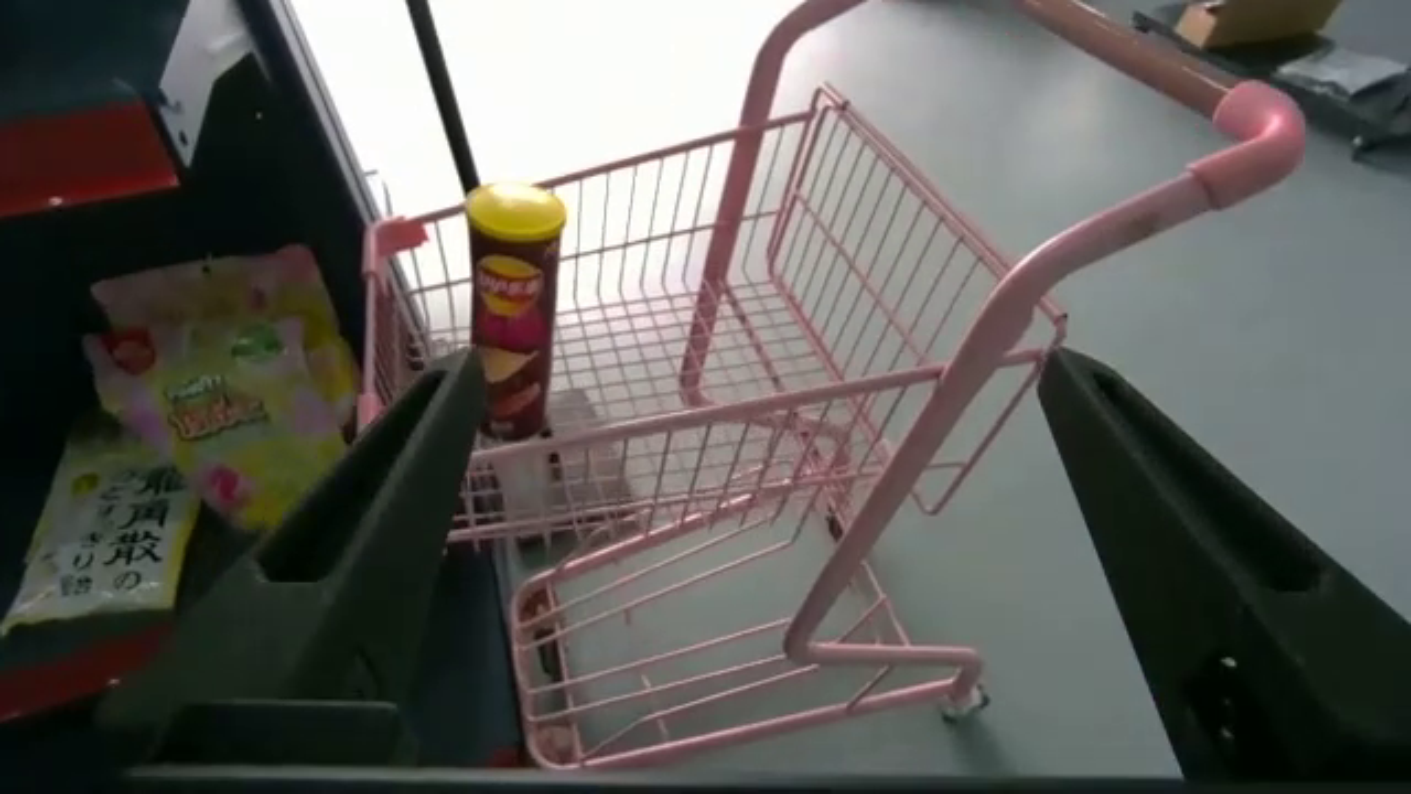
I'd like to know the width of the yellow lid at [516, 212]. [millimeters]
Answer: 63 millimeters or so.
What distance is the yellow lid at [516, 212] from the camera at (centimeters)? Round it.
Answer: 49 centimeters or so.
